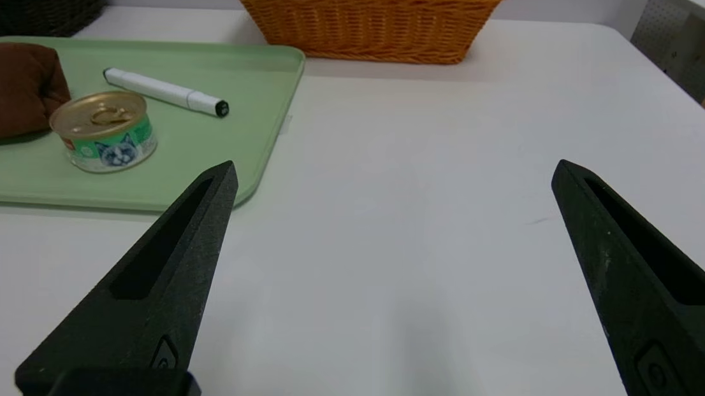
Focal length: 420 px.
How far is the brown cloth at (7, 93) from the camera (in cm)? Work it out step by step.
Actual size ≈ 7.8 cm
Opposite edges: (6, 42), (8, 137)
Size in the image = √((8 − 6)² + (137 − 42)²) = 95 px
Depth = focal length × actual size / size in the image = 420 × 7.8 / 95 = 34.5 cm
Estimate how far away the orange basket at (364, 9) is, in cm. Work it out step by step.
Actual size ≈ 24.9 cm
Opposite edges: (248, 11), (491, 11)
Size in the image = 491 − 248 = 243 px
Depth = focal length × actual size / size in the image = 420 × 24.9 / 243 = 43.0 cm
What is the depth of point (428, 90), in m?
0.421
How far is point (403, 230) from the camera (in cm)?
27.5
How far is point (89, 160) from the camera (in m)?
0.302
